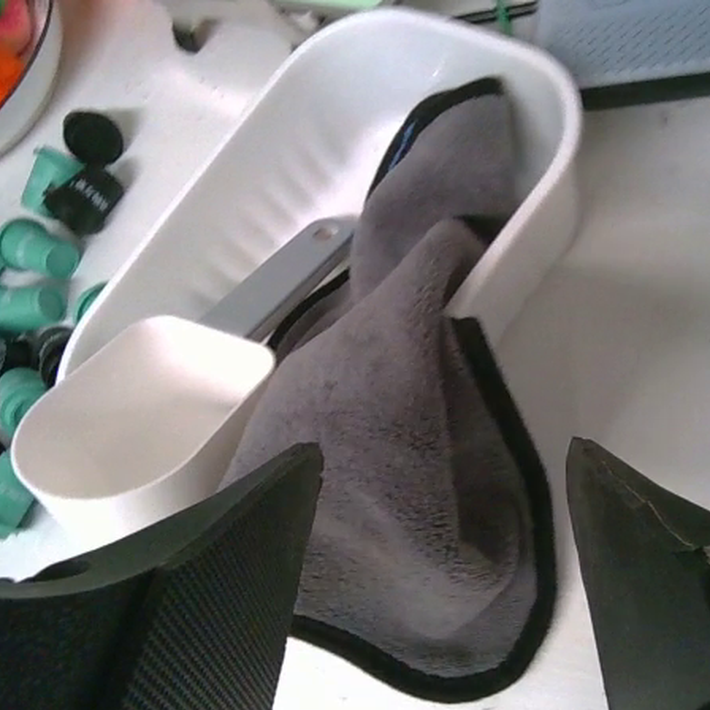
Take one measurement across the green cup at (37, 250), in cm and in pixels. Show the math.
True size ≈ 2.9 cm
Opposite edges: (33, 270), (42, 226)
Apparent size = √((42 − 33)² + (270 − 226)²) = 45 px
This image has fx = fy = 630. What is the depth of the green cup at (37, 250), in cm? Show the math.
Depth = focal length × true size ÷ apparent size = 630 × 2.9 ÷ 45 = 40.6 cm
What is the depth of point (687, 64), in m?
0.23
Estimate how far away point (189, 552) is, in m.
0.08
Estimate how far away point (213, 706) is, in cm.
8.6
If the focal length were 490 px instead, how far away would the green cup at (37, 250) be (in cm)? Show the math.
Depth = focal length × true size ÷ apparent size = 490 × 2.9 ÷ 45 = 31.6 cm
